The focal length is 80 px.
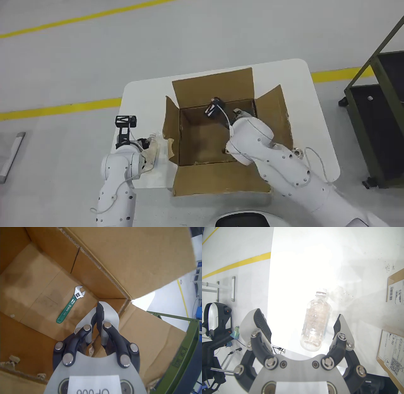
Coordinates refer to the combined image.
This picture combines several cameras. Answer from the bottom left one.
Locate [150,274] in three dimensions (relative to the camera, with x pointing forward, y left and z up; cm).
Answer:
(12.7, -9.3, 6.0)

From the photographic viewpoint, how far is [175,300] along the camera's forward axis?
6.550 ft

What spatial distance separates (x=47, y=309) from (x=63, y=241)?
0.206 meters

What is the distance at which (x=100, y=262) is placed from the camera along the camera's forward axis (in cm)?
13.3

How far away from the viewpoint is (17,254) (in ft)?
0.657

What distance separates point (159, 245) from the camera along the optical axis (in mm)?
94

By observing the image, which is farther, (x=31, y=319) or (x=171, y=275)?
(x=31, y=319)

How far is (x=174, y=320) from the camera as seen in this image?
6.793 ft

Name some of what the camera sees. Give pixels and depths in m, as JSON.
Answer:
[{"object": "adjustable wrench", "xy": [70, 305], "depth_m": 0.272}]

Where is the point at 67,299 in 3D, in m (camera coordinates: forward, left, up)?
(0.273, 0.108, 0.033)

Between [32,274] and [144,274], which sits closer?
[144,274]

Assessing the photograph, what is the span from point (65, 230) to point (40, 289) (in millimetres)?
194

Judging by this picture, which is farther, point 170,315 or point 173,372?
point 170,315

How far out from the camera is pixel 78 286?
275 millimetres

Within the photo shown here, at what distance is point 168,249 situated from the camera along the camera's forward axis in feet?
0.308

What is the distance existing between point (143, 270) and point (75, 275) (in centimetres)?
20.5

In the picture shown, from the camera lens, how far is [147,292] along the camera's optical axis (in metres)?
0.157

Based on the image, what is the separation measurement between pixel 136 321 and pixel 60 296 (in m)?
0.246
